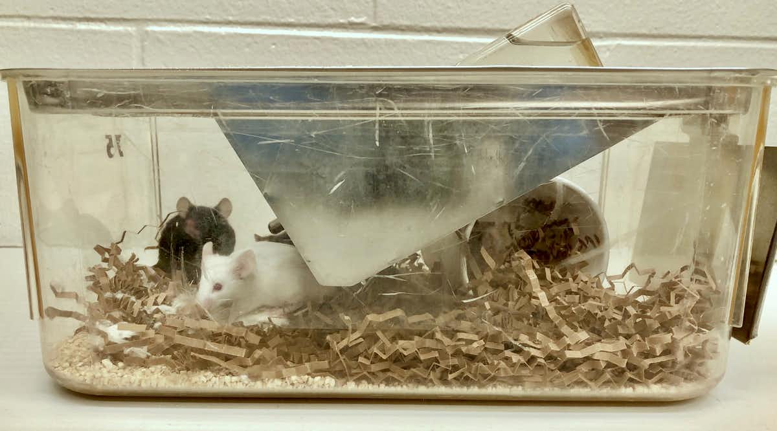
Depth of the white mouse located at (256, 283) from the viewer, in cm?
35.7 cm.
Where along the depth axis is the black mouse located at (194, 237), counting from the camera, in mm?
349 mm.
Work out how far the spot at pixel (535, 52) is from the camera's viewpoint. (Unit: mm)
416 mm.
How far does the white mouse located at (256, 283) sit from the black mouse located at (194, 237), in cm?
3.4 cm.
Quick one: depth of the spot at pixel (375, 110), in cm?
33.2 cm.
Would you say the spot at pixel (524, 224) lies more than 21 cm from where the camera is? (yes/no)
Yes.
